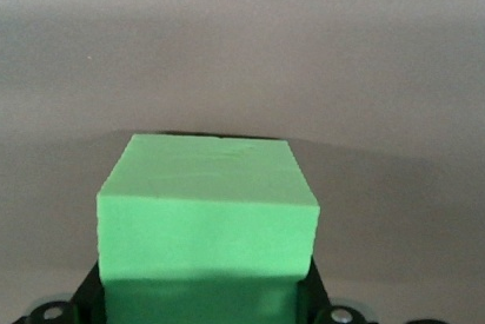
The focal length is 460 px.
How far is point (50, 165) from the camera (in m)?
0.193
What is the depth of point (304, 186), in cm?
13.6
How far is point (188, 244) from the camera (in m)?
0.122
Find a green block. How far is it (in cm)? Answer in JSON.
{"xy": [207, 219], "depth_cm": 12.1}
